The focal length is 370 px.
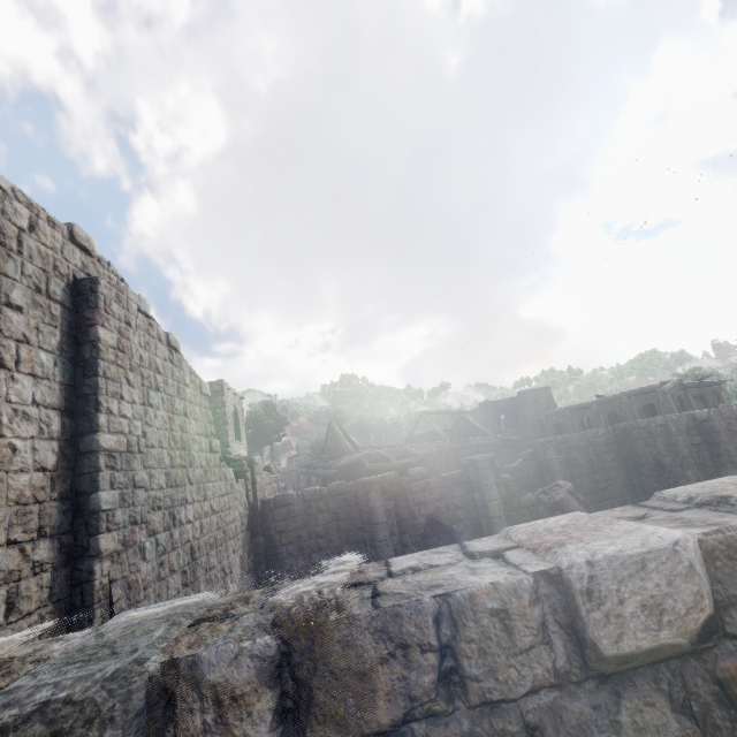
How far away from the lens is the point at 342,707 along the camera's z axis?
4.75 feet

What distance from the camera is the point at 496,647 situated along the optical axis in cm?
153

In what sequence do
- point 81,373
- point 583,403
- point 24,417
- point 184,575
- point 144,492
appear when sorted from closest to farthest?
point 24,417
point 81,373
point 144,492
point 184,575
point 583,403

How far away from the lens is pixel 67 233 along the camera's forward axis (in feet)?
23.0

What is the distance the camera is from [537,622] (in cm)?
155

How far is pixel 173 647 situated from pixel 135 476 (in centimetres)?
671

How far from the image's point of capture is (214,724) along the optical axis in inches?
56.7

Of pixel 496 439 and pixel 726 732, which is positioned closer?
pixel 726 732

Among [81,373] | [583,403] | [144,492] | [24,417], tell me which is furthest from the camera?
[583,403]

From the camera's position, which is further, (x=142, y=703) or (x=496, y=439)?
(x=496, y=439)

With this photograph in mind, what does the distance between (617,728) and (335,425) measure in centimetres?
3133

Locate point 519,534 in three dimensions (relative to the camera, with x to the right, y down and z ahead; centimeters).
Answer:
(86, 95, 210)

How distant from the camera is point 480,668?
59.3 inches

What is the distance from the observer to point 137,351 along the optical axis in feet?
26.1

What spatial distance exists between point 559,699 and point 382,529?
13.8 m

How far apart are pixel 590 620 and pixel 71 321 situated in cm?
838

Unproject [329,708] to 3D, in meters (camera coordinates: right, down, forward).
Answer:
(-0.15, 1.35, 1.46)

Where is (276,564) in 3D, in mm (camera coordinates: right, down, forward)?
(-3597, 7713, 14477)

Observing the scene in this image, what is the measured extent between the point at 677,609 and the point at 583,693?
510 millimetres

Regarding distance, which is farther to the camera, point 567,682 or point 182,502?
point 182,502

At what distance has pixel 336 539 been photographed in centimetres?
1477

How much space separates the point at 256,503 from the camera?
14805 millimetres

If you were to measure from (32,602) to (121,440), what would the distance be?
2582 millimetres
